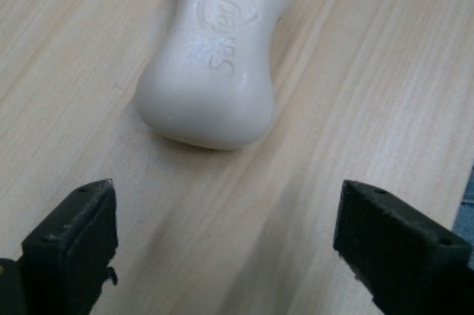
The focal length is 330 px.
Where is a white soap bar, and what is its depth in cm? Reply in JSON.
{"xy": [206, 101], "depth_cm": 11.2}
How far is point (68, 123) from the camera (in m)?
0.141
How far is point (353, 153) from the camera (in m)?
0.134
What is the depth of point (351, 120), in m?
0.137
